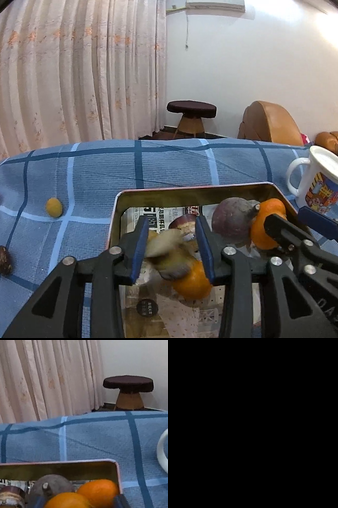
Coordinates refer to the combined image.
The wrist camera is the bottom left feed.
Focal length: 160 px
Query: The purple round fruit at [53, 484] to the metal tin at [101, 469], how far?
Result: 6.1 centimetres
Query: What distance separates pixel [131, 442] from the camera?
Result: 21.9 centimetres
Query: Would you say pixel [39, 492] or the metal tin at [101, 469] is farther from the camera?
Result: The metal tin at [101, 469]
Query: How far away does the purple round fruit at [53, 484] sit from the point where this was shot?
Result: 14.7 centimetres
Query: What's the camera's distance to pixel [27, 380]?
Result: 134.6 centimetres
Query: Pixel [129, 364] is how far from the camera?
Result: 222.9 centimetres
